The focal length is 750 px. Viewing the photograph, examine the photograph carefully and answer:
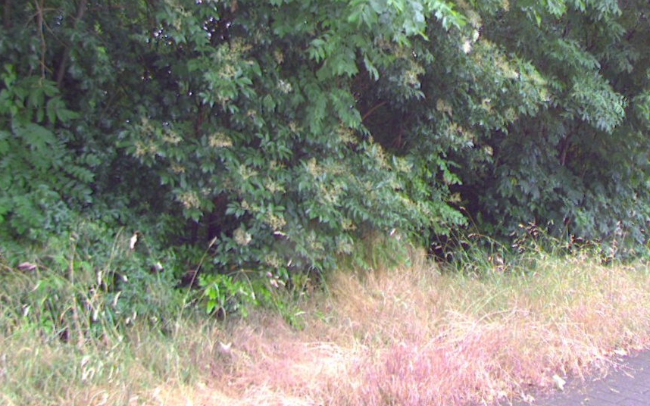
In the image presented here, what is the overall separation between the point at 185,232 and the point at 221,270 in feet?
3.22

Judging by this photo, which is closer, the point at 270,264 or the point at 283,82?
the point at 283,82

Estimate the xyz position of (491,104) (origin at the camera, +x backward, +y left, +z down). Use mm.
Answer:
(-7057, -1559, -898)

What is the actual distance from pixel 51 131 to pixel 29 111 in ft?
0.69

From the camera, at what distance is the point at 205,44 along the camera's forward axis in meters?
4.74

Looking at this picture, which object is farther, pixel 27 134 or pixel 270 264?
pixel 270 264

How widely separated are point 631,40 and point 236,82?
18.8ft

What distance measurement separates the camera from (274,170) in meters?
4.85

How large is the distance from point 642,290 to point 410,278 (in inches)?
78.5

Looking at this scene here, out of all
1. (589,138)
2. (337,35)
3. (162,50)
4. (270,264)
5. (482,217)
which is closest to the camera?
(337,35)

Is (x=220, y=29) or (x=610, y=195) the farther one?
(x=610, y=195)

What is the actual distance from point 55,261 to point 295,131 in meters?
1.71

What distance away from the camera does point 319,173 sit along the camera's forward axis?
15.9 ft

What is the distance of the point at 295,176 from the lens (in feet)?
16.2

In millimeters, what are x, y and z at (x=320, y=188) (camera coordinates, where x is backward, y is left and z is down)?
(-5396, 38, -101)

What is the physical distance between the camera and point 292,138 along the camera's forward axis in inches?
204

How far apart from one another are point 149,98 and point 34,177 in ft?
2.82

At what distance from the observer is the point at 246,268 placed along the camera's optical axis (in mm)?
5263

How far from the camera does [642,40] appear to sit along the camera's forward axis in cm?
784

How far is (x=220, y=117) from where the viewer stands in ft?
16.4

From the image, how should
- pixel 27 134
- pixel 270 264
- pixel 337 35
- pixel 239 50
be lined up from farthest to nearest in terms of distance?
pixel 270 264 > pixel 239 50 > pixel 27 134 > pixel 337 35

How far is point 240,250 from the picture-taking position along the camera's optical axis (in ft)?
16.3

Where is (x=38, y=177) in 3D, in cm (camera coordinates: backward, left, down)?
(-451, 173, -15)
